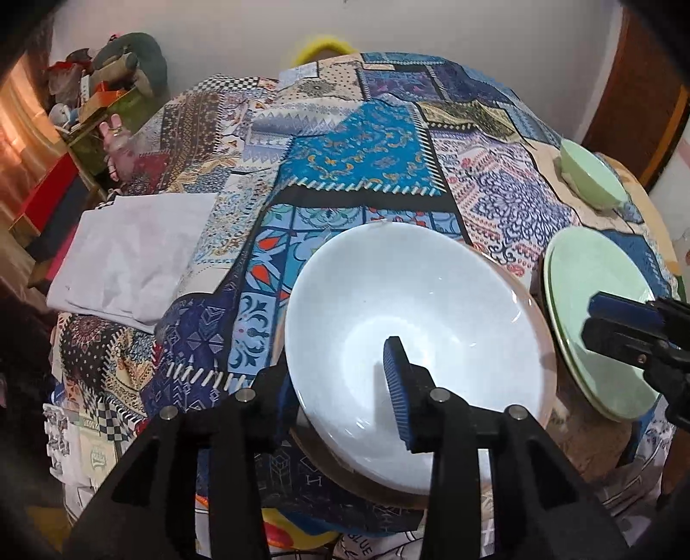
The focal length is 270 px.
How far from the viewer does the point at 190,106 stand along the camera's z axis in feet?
1.738

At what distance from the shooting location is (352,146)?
0.298m

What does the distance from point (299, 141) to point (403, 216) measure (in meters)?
0.301

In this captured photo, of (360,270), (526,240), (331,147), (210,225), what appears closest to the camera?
(360,270)

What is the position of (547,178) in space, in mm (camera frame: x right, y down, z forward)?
(271, -135, 262)

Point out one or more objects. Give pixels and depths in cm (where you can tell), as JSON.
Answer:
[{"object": "plate", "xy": [579, 280]}, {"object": "folded white cloth", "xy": [130, 254], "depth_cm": 36.1}, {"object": "patchwork cloth", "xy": [358, 155], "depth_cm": 28.8}, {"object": "white bowl", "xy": [427, 328], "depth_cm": 14.0}]

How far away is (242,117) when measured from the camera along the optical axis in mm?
571

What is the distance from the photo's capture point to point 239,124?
571 millimetres

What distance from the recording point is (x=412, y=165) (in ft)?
0.923

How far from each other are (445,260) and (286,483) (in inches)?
6.27

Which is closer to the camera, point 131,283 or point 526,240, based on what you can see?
point 526,240

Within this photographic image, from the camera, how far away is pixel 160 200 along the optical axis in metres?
0.388

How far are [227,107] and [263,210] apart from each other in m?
0.579

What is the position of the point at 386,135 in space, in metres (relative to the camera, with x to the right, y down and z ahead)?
(0.054, -0.189, 0.312)

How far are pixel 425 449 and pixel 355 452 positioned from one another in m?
0.031

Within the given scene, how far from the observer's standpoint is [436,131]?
1.023ft

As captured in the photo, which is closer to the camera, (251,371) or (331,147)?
(251,371)

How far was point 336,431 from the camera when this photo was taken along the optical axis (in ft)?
0.285
